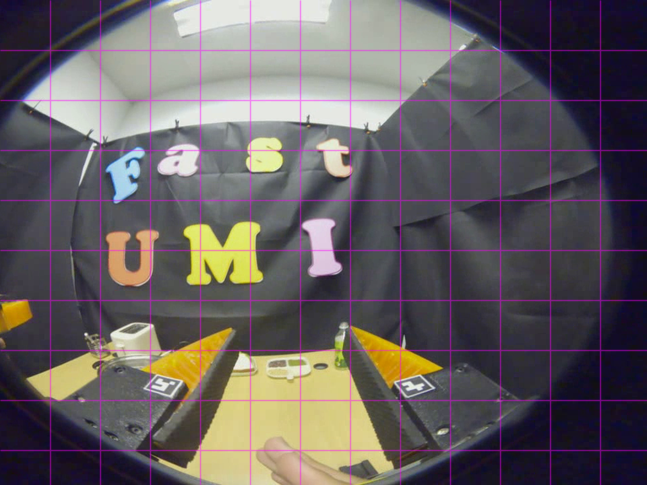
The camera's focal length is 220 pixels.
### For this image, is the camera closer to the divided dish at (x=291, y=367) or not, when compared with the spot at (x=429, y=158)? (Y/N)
Y

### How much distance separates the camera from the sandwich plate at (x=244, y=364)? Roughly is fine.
In camera coordinates, the sandwich plate at (x=244, y=364) has a depth of 633 mm.

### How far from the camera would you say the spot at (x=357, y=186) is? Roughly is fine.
The depth at the spot at (x=357, y=186) is 1160 mm.

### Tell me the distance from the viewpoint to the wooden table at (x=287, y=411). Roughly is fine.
The wooden table at (x=287, y=411) sits 402 mm from the camera.

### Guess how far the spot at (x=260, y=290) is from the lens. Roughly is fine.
Seen from the camera, the spot at (x=260, y=290) lies at a depth of 937 mm.

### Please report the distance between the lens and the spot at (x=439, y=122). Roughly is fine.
Measured from the camera, the spot at (x=439, y=122) is 715 mm away.

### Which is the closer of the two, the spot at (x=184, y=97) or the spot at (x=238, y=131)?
Between the spot at (x=184, y=97) and the spot at (x=238, y=131), the one more in the foreground is the spot at (x=238, y=131).

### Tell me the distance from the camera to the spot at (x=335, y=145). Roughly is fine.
The distance between the lens and the spot at (x=335, y=145) is 1184 mm.

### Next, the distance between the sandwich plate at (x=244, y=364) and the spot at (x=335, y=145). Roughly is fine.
The 3D distance between the sandwich plate at (x=244, y=364) and the spot at (x=335, y=145) comes to 1327 mm.

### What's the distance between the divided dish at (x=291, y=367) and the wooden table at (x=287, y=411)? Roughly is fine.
The Euclidean distance from the divided dish at (x=291, y=367) to the wooden table at (x=287, y=411) measures 263 mm.

